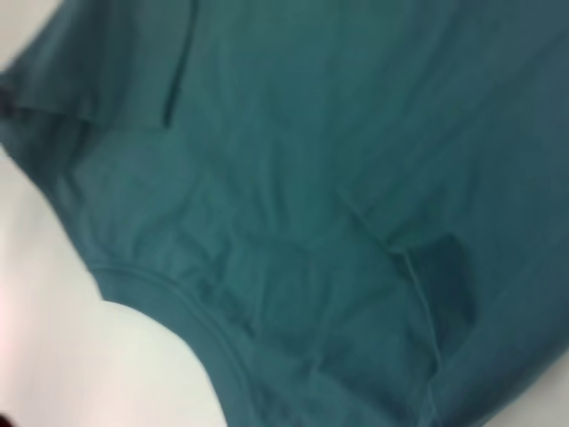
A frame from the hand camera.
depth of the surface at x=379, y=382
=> ~246 mm
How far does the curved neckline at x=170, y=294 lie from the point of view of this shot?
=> ~336 mm
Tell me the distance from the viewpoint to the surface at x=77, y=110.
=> ~418 mm
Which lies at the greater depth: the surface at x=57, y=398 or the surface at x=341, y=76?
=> The surface at x=57, y=398
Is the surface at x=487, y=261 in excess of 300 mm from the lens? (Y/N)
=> N
